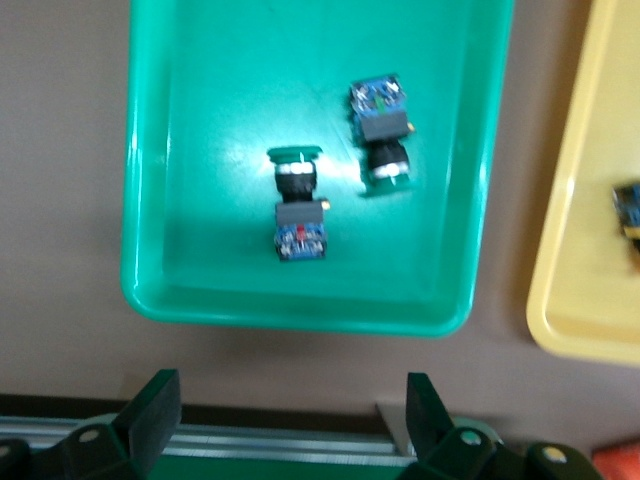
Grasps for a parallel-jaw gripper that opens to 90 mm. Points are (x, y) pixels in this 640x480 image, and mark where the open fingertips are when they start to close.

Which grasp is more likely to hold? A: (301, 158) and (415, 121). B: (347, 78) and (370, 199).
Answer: B

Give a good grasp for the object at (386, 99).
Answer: [[342, 145], [417, 124]]

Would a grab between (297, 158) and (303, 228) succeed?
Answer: No

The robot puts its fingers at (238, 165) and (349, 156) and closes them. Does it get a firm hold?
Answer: Yes

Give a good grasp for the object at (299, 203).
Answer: [[260, 207], [340, 199]]

